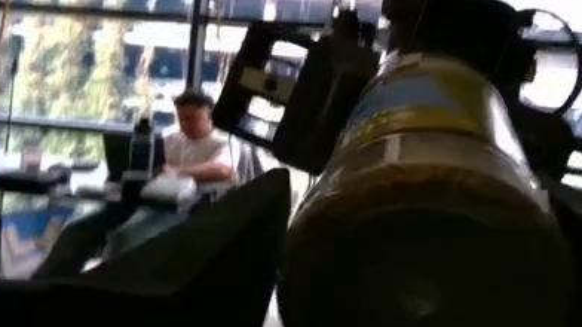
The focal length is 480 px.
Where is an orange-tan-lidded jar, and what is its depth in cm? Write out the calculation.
Position in the image: (425, 272)
Edges: (297, 211), (548, 211)
Apparent size = 548 - 297 = 251 px
Physical size ~ 3.7 cm
Distance = focal length * physical size / apparent size = 480 * 3.7 / 251 = 7.1 cm
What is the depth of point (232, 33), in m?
2.917
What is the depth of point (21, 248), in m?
2.526
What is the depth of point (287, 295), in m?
0.073
